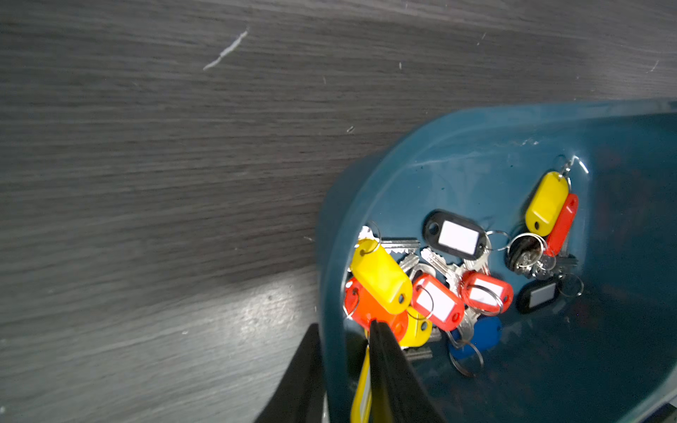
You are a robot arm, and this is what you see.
A speaker who always confuses left and right asks for 'the right one' of the red-tagged key at [433, 298] and the yellow tag at [551, 194] in this picture. Which do they actually want, the red-tagged key at [433, 298] or the yellow tag at [551, 194]?
The red-tagged key
From the camera's point of view, which way should the gripper move to reach the red-tagged key at [433, 298], right or left?
Right
